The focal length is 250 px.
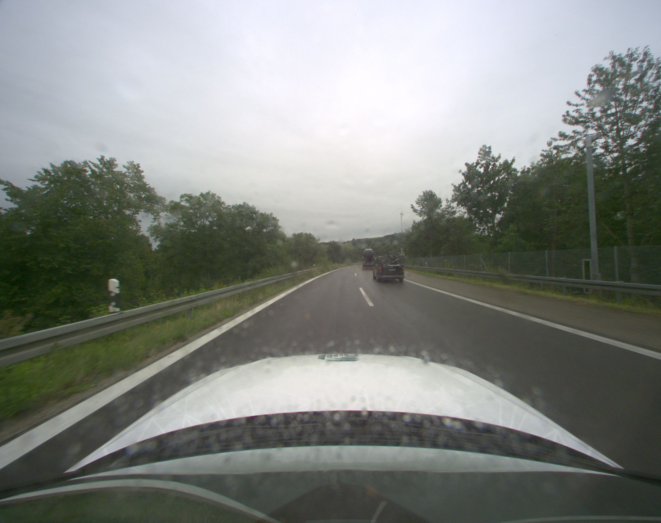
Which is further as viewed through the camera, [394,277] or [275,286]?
[394,277]

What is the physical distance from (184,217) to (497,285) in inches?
1273

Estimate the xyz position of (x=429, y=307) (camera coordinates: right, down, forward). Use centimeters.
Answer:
(298, 148, 779)

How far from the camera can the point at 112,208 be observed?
16.1 metres

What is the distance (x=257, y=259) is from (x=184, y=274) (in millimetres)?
11571

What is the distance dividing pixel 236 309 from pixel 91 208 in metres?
14.6

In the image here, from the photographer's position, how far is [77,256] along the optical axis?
46.7 ft

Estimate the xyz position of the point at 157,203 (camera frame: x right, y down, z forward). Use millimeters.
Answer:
(-14934, -4644, 20746)

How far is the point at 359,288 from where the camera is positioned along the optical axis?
1328 centimetres

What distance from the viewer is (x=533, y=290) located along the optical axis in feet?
37.5

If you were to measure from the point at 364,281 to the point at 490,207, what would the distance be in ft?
44.6

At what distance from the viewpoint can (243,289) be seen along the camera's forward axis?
944 centimetres

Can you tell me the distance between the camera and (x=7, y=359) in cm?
276

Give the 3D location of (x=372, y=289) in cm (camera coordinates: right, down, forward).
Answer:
(196, 153, 1305)

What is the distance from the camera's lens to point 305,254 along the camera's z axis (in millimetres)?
55338

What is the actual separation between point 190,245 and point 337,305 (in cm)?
3338

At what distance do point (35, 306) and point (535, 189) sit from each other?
33.3 meters

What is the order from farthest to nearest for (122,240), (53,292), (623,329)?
1. (122,240)
2. (53,292)
3. (623,329)

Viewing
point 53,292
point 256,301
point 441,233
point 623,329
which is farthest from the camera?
point 441,233

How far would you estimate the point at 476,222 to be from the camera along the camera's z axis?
2403cm

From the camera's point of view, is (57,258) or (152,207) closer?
(57,258)

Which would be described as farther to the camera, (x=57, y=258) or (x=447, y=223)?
(x=447, y=223)

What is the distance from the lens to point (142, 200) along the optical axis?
1887 centimetres
